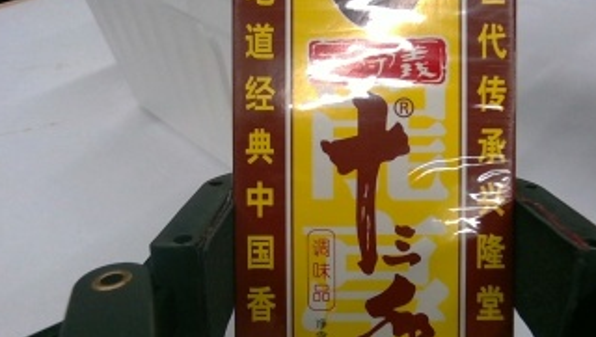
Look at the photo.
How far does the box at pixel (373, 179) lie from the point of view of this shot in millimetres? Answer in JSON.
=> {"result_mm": 78}
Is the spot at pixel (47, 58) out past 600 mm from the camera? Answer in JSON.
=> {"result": false}
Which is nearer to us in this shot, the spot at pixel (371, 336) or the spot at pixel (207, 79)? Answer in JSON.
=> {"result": "spot at pixel (371, 336)"}
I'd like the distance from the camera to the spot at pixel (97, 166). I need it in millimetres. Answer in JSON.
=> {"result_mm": 236}
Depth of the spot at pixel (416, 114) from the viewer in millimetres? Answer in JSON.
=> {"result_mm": 77}
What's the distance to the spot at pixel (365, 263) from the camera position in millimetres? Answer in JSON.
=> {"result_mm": 78}
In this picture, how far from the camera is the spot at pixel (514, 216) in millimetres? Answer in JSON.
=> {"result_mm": 75}
